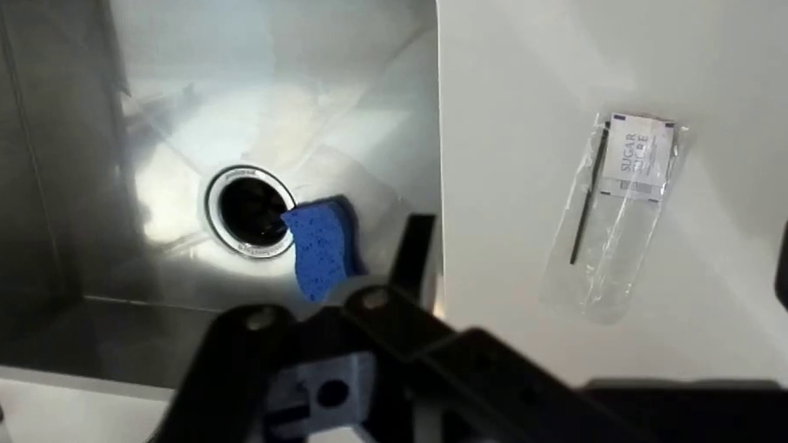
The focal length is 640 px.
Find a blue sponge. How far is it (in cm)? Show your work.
Pixel: (322, 220)
Edge pixels: (314, 201), (335, 284)
Apparent size = √((335 - 314)² + (284 - 201)²) = 86 px
Physical size ≈ 10.0 cm
Distance from the camera = focal length × physical size / apparent size = 640 × 10.0 / 86 = 74.4 cm
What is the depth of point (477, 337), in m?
0.10
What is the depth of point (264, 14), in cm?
67.6
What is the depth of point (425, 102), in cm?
67.4
